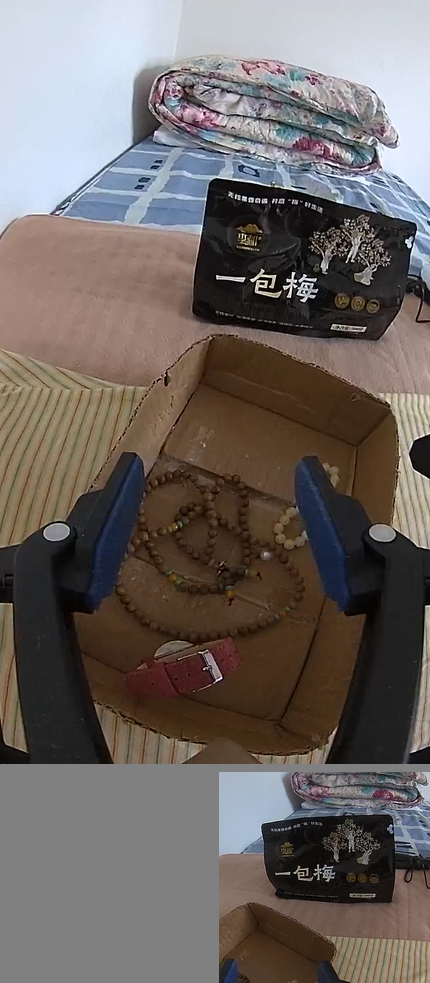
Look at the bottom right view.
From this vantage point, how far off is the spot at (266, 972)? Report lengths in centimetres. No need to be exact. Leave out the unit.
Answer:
22
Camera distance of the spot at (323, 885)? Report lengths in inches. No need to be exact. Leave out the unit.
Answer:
13
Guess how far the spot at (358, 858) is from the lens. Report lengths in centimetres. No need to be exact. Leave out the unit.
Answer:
32
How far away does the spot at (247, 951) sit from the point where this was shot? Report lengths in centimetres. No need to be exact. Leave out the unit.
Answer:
25
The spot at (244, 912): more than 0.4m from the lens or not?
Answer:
Nope.
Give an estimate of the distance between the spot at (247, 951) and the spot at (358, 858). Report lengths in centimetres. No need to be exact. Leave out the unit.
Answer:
23
